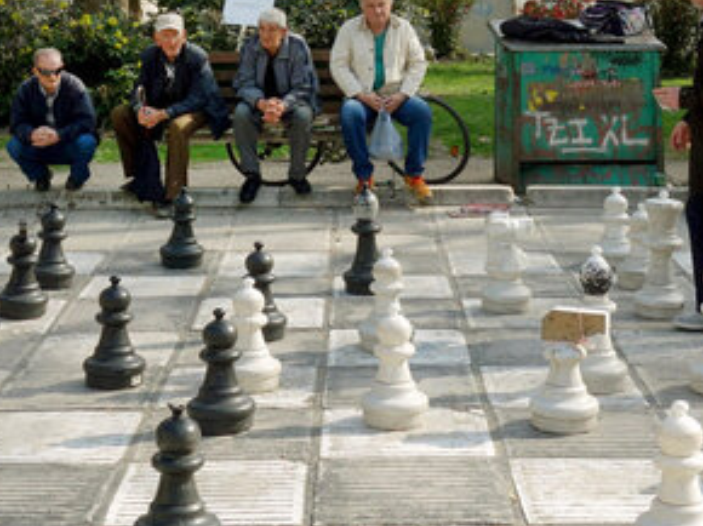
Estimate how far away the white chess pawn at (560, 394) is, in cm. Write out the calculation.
Edges: (564, 342), (564, 435)
True span ≈ 34.4 cm
Span in pixels = 435 - 342 = 93 px
Focal length ≈ 1610 px
Depth = focal length · true span / span in pixels = 1610 · 34.4 / 93 = 595.5 cm
